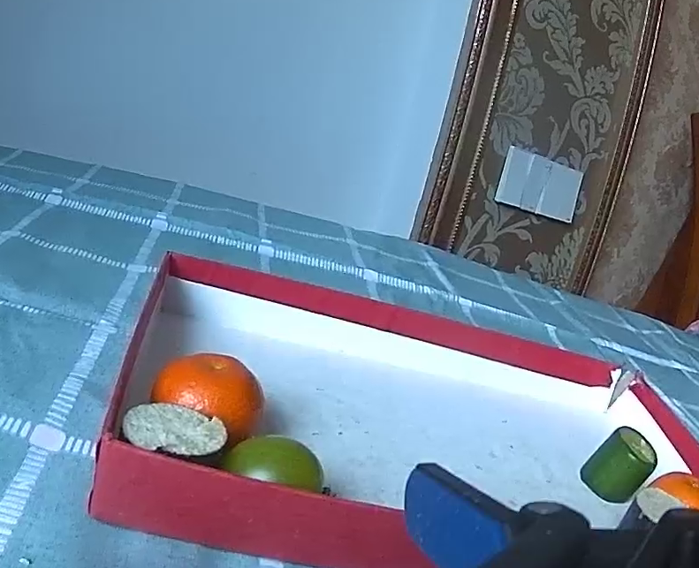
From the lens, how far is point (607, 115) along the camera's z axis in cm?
104.8

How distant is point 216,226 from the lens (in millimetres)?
568

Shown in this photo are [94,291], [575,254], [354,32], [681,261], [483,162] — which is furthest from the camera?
[681,261]

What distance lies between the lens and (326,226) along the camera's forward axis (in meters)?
0.686

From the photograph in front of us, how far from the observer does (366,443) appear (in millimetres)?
294

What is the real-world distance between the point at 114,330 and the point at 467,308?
1.092 ft

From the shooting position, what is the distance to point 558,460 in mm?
346

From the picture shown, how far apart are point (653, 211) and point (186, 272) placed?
116.5cm

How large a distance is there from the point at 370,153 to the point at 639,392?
0.629 meters

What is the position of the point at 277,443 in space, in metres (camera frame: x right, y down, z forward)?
(-0.023, 0.053, 0.213)

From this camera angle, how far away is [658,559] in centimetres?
8.4

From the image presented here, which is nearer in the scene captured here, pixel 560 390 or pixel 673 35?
pixel 560 390

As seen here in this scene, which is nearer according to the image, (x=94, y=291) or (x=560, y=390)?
(x=94, y=291)

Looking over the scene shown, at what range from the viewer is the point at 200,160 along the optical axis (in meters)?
0.876

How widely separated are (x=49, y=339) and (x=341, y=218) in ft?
2.352

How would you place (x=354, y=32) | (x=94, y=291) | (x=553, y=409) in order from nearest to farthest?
1. (x=94, y=291)
2. (x=553, y=409)
3. (x=354, y=32)

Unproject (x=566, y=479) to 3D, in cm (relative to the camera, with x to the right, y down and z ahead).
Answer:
(12.0, 10.0, 32.8)

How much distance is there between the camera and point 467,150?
0.944 meters

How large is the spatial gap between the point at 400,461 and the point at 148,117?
68.0 centimetres

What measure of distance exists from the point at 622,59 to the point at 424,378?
89.2 cm

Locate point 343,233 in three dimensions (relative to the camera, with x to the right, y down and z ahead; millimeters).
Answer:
(-6, -52, 684)

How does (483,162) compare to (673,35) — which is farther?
(673,35)

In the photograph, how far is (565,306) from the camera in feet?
2.319
